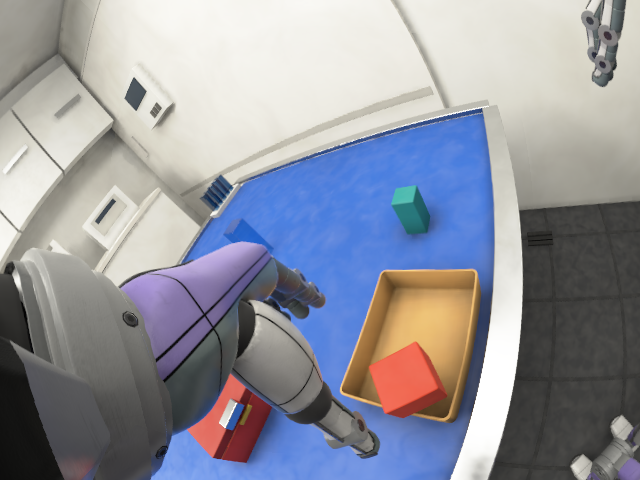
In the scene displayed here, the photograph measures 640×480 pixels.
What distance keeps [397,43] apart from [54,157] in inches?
100.67

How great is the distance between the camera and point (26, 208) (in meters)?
1.24

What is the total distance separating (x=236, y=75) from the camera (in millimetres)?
1194

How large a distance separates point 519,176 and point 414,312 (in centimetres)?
120.6

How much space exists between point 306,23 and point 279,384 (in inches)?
47.90

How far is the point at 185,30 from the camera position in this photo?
100.8 centimetres

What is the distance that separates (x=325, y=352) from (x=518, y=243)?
1.025 ft

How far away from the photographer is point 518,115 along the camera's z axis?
853 mm

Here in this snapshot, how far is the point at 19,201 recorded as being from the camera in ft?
3.89

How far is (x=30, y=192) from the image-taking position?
1.26 metres

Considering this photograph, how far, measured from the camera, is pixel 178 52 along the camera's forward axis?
44.89 inches

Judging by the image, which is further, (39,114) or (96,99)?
(96,99)

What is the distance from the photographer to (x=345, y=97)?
1118 mm

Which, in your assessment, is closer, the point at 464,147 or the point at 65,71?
the point at 464,147

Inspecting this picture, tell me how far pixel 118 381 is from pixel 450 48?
118.5 centimetres

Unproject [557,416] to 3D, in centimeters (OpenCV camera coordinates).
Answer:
(87.5, 65.1, 57.8)

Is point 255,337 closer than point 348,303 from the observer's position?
Yes

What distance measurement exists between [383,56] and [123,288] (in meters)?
1.15

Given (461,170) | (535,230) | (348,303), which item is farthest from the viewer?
(535,230)

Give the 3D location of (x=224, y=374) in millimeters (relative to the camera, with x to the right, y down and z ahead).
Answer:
(-27, 38, 67)

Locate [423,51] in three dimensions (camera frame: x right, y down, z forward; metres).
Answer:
(0.404, -0.736, 0.836)

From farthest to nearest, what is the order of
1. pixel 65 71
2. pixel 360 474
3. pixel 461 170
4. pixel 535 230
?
pixel 65 71 > pixel 535 230 > pixel 461 170 > pixel 360 474

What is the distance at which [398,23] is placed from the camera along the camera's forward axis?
2.464 ft
